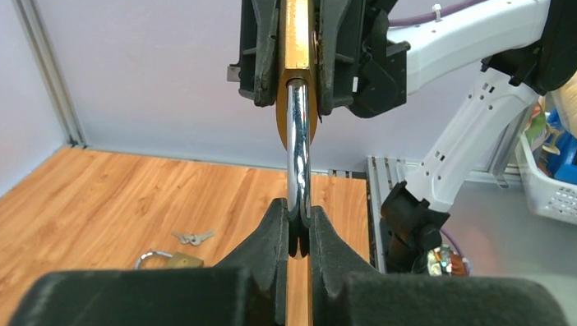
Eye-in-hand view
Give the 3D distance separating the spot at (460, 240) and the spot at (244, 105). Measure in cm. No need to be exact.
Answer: 53 cm.
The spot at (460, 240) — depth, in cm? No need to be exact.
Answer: 64 cm.
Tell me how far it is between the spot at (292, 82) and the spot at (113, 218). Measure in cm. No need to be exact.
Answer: 63 cm.
